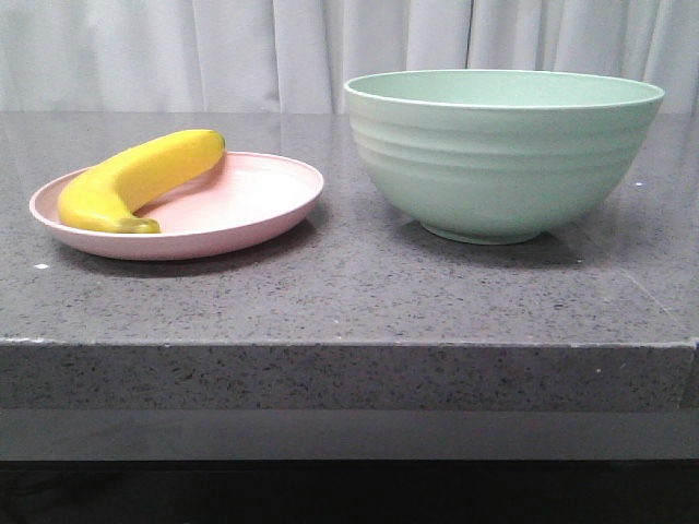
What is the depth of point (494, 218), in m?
0.306
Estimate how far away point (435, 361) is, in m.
0.253
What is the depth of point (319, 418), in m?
0.291
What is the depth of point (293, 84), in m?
0.816
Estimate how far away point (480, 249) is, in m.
0.351
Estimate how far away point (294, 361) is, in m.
0.254
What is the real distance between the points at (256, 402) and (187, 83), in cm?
69.0
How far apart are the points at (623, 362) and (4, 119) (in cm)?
94.2
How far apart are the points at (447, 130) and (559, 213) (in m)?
0.086
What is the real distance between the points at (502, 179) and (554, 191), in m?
0.031
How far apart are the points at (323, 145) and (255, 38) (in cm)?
18.6
